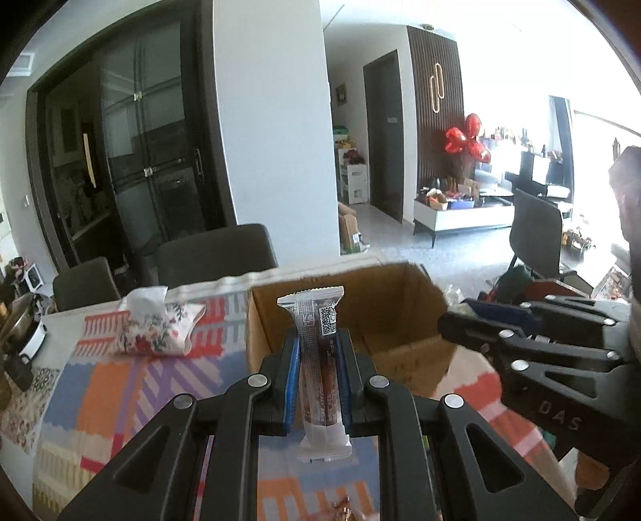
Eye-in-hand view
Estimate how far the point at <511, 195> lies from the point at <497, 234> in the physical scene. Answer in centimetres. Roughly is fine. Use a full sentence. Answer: The 3D distance between the point at <497, 234> and the point at <511, 195> comes to 68 cm.
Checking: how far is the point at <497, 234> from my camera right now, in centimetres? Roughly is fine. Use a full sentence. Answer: The point at <497, 234> appears at a camera distance of 237 cm.
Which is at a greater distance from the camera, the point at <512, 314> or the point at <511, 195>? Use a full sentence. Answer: Looking at the point at <512, 314> and the point at <511, 195>, the one further back is the point at <511, 195>.
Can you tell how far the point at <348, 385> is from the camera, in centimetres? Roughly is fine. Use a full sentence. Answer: Along the camera's viewing axis, the point at <348, 385> is 8 cm out.
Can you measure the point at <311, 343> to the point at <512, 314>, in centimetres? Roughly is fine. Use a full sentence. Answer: The real-world distance between the point at <311, 343> and the point at <512, 314> is approximately 12 cm.
